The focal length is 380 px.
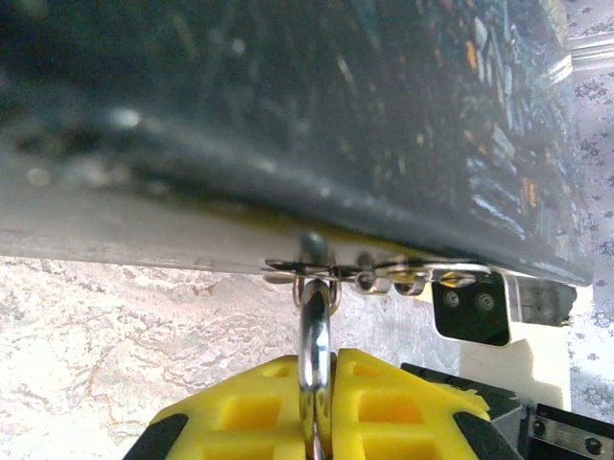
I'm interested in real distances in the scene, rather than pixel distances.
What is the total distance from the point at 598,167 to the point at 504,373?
636mm

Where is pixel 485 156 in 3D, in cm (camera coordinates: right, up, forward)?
(3.1, 1.3, 6.7)

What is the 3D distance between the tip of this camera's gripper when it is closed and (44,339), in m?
0.09

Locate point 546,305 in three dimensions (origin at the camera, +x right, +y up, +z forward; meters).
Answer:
(0.106, -0.034, 0.169)

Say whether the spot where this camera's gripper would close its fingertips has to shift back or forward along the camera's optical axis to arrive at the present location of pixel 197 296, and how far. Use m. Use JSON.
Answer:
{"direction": "forward", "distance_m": 0.070}

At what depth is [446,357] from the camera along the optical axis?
45.7cm

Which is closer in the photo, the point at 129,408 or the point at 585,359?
the point at 129,408

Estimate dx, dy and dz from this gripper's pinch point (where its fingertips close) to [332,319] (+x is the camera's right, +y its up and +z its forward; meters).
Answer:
(0.012, -0.024, 0.156)

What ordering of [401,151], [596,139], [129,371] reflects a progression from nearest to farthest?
[401,151] → [129,371] → [596,139]

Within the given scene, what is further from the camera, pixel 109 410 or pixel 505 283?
pixel 505 283

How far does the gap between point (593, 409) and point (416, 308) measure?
1.376ft

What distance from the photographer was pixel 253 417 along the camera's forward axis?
70 mm

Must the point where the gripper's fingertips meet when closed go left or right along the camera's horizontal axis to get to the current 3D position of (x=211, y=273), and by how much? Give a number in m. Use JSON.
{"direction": "left", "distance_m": 0.046}

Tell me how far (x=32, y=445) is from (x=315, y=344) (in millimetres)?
116

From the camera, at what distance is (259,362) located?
19.7 centimetres

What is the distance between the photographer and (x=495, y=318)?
0.582 feet

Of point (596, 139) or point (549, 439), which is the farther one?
point (596, 139)

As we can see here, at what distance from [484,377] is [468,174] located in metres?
0.16

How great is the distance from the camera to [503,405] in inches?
5.75

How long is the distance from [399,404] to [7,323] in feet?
0.37

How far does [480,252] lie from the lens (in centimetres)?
6.1

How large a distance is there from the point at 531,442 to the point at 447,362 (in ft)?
1.06

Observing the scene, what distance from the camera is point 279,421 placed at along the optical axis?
62 millimetres

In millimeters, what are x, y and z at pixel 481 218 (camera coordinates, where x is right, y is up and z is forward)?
(28, 2, 61)

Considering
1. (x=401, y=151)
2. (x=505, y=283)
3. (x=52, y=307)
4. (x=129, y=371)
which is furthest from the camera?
(x=505, y=283)

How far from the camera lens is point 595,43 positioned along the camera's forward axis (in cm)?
67.1

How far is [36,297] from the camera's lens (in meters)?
0.12
